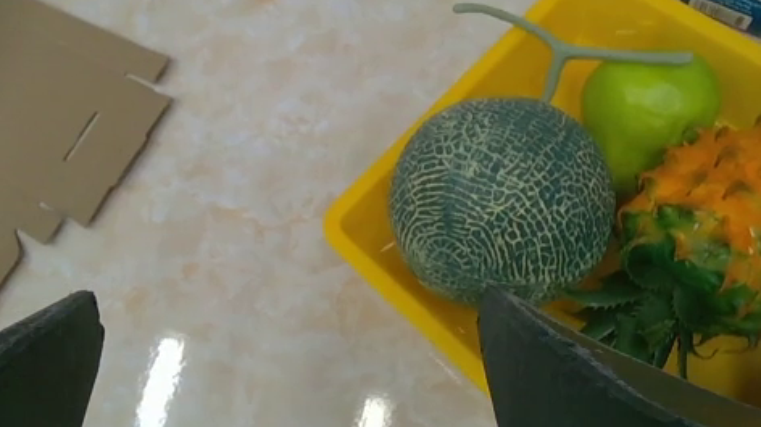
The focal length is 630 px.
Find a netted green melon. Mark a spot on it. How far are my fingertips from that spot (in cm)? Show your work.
Where the fingertips would meet: at (290, 302), depth ≈ 14.9 cm
Netted green melon: at (500, 200), depth ≈ 29.6 cm
Ahead = object depth - fingertip depth = 29.6 - 14.9 = 14.7 cm
Right of the fingertips ≈ 9.5 cm
Down from the fingertips ≈ -2.8 cm
Straight-line distance = √(ahead² + right² + down²) = √(14.7² + 9.5² + (-2.8)²) = 17.7 cm
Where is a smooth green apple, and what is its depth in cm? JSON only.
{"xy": [645, 103], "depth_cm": 34.9}
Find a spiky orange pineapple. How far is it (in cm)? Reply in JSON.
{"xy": [742, 203], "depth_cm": 28.4}
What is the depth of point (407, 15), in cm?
49.1
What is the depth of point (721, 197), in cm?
28.9
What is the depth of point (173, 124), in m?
0.516
